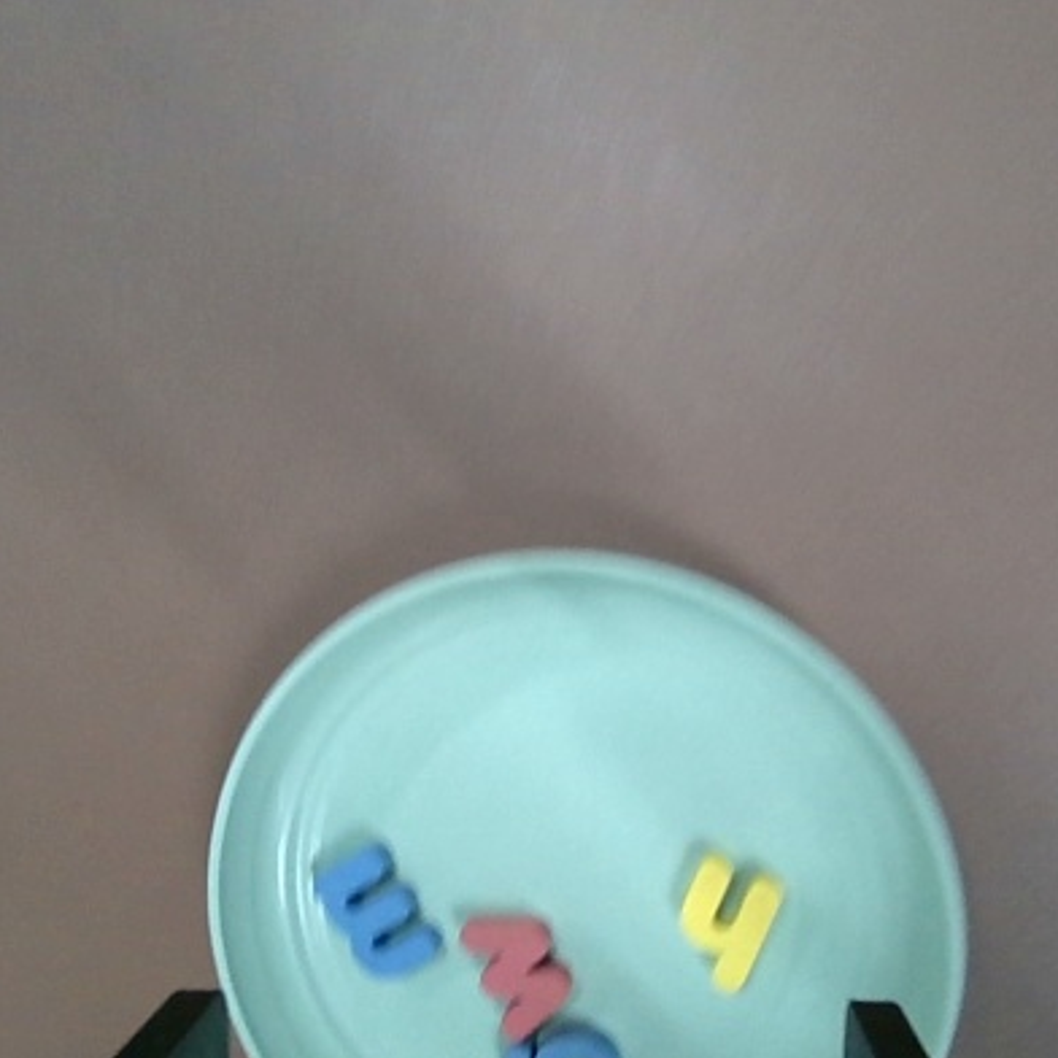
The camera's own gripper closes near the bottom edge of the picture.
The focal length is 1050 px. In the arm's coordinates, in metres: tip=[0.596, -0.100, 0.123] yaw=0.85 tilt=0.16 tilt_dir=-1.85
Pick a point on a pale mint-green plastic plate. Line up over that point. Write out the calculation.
Pale mint-green plastic plate: at (551, 724)
Spot straight below the gripper: (633, 811)
Offset right in the picture ≈ -0.022 m
Offset up in the picture ≈ 0.023 m
Picture right, in the arm's axes = (cos(yaw), sin(yaw)) = (cos(0.85), sin(0.85)) = (0.660, 0.751)
Picture up, in the arm's axes = (-sin(yaw), cos(yaw)) = (-0.751, 0.660)
Move = offset right · picture right + offset up · picture up = -0.022 · (0.660, 0.751) + 0.023 · (-0.751, 0.660) = (-0.032, -0.001) m
Target = tip + move = (0.596, -0.100) + (-0.032, -0.001) = (0.564, -0.101) m
Length of the move = √((-0.032)² + (-0.001)²) = 0.032 m
Lined up to begin with (within 0.02 m)? 0.032 ≥ 0.02, so no
